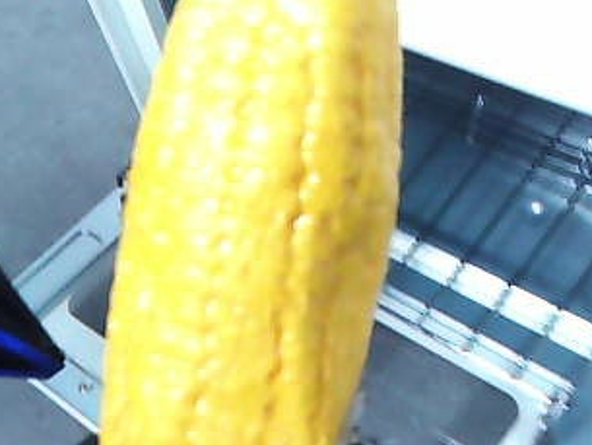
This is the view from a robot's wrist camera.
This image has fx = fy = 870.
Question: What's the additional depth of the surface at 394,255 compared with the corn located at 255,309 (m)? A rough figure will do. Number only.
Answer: 0.35

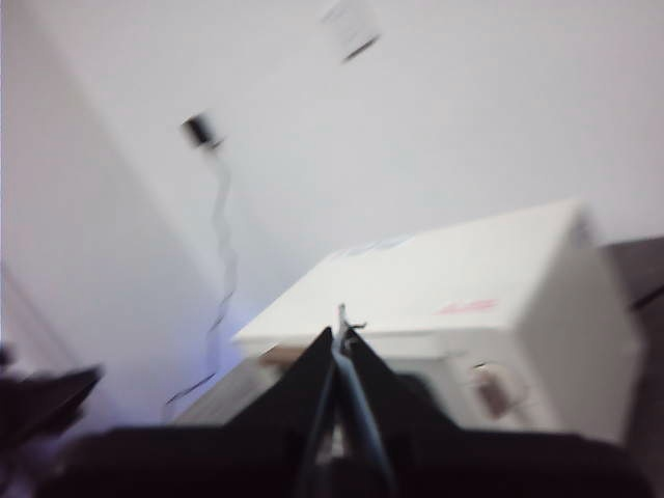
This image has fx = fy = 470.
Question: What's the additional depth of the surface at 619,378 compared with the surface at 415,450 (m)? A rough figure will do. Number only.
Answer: 0.35

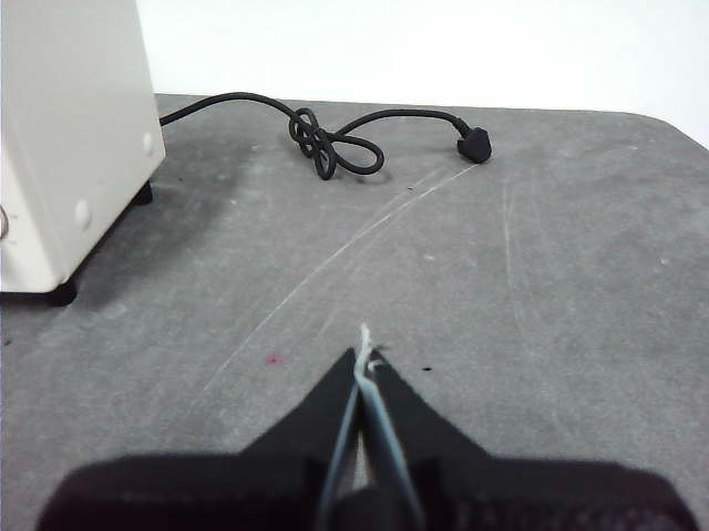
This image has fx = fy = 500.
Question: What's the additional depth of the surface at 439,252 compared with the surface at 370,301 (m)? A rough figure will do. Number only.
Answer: 0.05

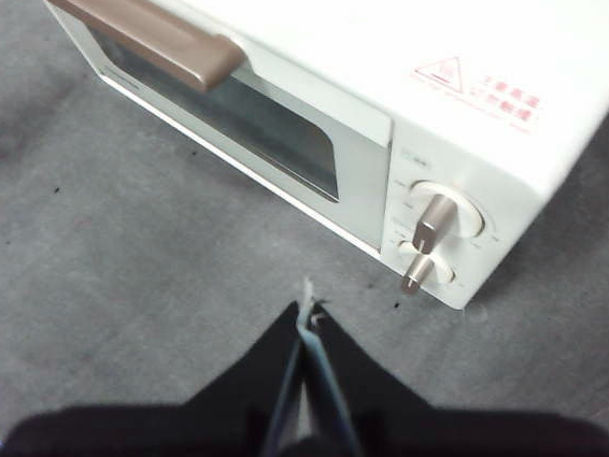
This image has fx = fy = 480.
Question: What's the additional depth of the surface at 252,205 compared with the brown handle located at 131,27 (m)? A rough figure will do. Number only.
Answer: 0.17

